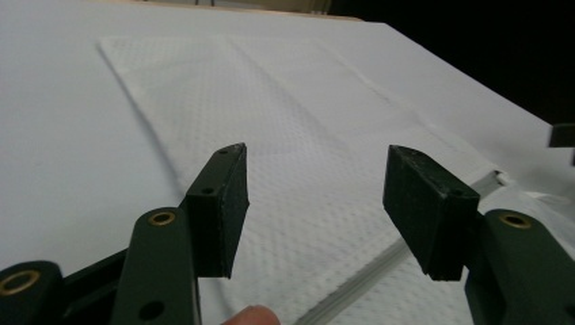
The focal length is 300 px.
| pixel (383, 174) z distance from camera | 25.4 centimeters |
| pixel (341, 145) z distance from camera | 26.7 centimeters |
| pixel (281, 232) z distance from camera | 18.5 centimeters |
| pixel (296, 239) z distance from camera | 18.5 centimeters |
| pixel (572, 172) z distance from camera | 35.1 centimeters |
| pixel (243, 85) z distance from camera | 29.7 centimeters |
